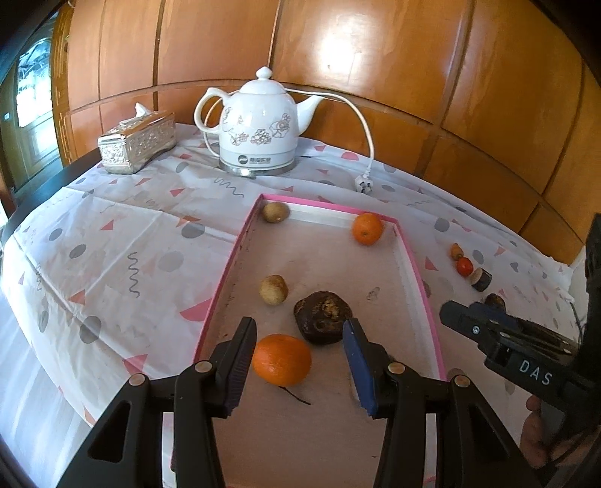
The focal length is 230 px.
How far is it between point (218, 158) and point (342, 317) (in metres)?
0.410

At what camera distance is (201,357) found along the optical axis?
0.140 metres

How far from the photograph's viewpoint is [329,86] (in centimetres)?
38.5

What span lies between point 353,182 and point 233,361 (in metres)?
0.401

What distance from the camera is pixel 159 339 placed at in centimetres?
16.3

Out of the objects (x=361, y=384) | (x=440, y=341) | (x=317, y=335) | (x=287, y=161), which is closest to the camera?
(x=361, y=384)

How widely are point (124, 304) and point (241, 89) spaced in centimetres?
36.8

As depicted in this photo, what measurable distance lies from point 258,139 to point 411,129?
329mm

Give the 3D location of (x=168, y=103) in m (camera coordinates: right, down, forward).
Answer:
(-0.382, -0.464, 0.477)

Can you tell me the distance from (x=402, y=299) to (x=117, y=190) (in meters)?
0.487

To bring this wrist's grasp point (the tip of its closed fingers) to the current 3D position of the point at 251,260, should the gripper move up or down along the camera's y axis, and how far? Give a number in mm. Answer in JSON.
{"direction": "up", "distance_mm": 36}

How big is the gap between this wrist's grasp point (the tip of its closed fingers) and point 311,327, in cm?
4.6

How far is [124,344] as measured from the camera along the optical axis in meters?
0.150

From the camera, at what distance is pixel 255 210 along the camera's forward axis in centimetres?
26.9

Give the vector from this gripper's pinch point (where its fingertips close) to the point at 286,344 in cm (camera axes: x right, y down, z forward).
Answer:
(-0.7, 2.0, 1.5)

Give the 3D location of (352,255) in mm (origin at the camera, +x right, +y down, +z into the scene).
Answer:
(63, -8, 267)

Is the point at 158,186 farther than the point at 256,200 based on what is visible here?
Yes

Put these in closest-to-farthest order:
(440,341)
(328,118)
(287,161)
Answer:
(440,341), (287,161), (328,118)

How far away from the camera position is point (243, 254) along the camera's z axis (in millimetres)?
239

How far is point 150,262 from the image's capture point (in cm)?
21.9

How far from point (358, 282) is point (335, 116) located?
38.9 cm

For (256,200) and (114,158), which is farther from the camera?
(114,158)

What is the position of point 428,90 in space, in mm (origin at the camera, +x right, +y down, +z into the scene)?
(271, -356, 322)

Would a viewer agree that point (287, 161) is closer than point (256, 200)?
No

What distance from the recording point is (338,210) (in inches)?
11.44

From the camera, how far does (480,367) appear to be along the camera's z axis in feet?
0.596

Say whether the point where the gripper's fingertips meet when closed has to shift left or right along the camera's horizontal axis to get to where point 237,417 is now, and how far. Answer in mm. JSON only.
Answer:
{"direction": "left", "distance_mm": 43}
